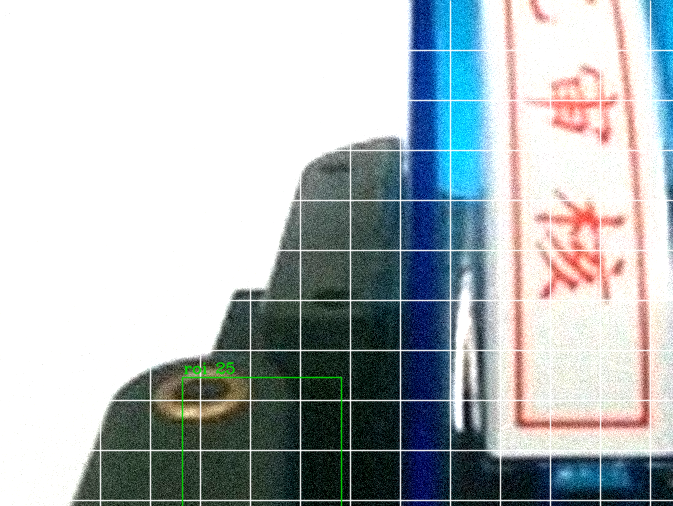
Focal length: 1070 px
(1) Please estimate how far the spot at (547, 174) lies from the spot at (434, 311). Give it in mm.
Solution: 13 millimetres
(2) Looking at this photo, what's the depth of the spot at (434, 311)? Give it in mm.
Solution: 75 millimetres
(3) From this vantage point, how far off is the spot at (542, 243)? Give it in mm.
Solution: 75 millimetres
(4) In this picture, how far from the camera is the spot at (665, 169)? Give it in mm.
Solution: 77 millimetres
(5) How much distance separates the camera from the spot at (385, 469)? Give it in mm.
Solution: 83 millimetres
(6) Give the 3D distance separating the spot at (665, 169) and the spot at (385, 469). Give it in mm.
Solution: 31 millimetres
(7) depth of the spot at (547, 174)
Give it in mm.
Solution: 77 millimetres
